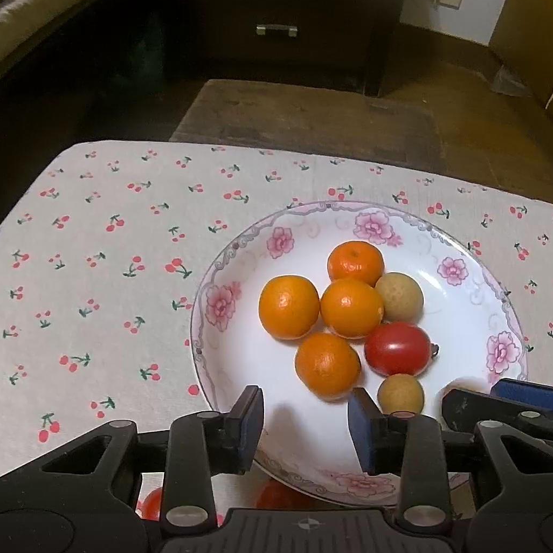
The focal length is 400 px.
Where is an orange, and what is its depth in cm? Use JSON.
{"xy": [327, 365], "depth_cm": 19.4}
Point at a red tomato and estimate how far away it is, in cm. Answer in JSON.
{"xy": [397, 348], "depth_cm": 20.7}
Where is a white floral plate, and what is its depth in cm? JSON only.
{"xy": [482, 285], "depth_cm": 24.2}
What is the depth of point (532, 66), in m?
0.907
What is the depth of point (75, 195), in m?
0.282
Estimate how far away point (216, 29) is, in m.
0.766
